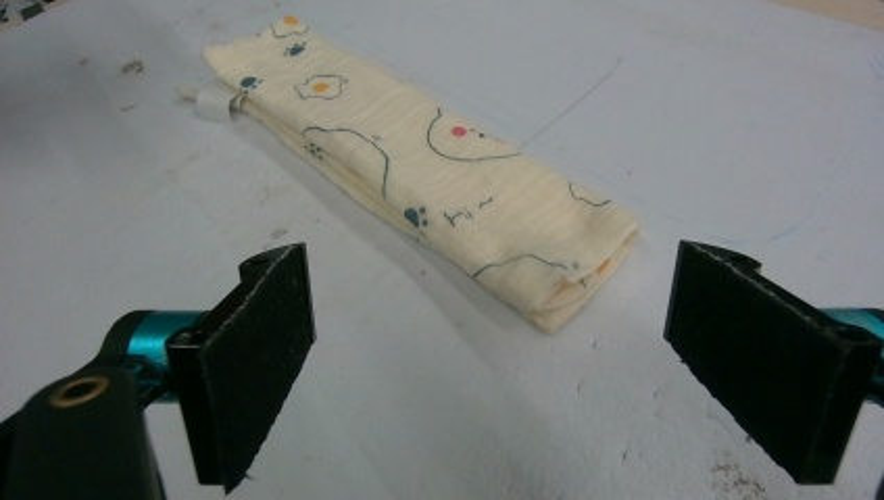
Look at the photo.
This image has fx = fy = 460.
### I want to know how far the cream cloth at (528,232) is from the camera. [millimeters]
195 mm

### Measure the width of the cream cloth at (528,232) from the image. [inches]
2.6 in

